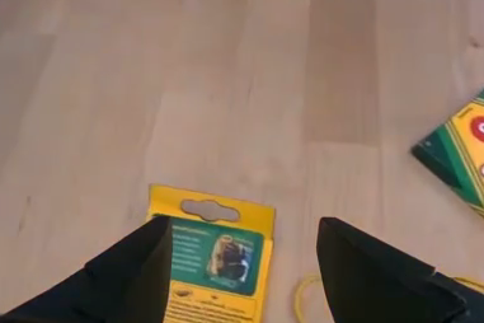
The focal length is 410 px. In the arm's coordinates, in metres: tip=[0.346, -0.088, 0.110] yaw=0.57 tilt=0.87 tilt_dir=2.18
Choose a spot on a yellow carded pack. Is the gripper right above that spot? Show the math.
Yellow carded pack: at (208, 300)
Going straight down, the gripper lands at: (239, 312)
Offset right in the image ≈ -0.015 m
Offset up in the image ≈ 0.006 m
Image right, in the arm's axes = (cos(yaw), sin(yaw)) = (cos(0.57), sin(0.57)) = (0.842, 0.540)
Image up, in the arm's axes = (-sin(yaw), cos(yaw)) = (-0.540, 0.842)
Move = offset right · image right + offset up · image up = -0.015 · (0.842, 0.540) + 0.006 · (-0.540, 0.842) = (-0.016, -0.003) m
Goal = tip + move = (0.346, -0.088) + (-0.016, -0.003) = (0.330, -0.091) m
Length of the move = √((-0.016)² + (-0.003)²) = 0.016 m
Lined up (within 0.02 m)? 0.016 < 0.02, so yes
